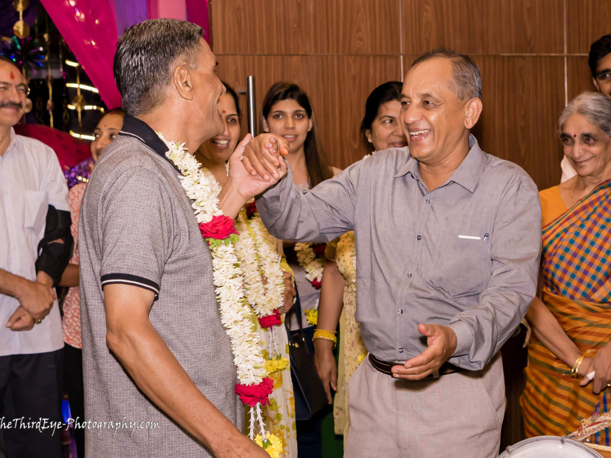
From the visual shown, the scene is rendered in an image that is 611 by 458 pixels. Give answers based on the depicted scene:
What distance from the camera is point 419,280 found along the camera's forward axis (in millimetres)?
1866

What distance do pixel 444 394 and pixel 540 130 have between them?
3007 millimetres

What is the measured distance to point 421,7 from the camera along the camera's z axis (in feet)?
13.3

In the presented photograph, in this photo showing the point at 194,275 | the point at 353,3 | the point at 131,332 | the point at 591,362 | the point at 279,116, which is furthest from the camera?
the point at 353,3

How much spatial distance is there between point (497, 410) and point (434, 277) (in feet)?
1.55

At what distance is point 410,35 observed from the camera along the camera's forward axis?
403 centimetres

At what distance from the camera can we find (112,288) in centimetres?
134

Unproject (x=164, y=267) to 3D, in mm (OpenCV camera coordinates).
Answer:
(-340, 92, 1494)

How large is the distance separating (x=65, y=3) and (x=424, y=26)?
220 centimetres

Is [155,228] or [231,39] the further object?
[231,39]

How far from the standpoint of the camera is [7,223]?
296 centimetres

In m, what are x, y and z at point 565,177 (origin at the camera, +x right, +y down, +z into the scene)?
(1.38, -0.27, 3.31)

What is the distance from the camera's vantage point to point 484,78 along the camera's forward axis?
13.7ft

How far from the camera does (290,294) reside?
9.14 ft

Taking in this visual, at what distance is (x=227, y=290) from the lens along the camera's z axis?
1.68m

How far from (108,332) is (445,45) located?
338cm

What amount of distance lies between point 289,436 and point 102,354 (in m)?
1.36

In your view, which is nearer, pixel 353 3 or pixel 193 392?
pixel 193 392

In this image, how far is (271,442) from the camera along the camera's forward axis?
1.99 m

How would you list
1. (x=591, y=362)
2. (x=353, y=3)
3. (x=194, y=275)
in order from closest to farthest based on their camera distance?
(x=194, y=275) < (x=591, y=362) < (x=353, y=3)

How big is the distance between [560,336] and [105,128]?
8.42 ft

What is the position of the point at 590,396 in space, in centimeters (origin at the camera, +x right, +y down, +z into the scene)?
(118, 69, 256)

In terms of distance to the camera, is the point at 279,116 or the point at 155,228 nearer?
the point at 155,228
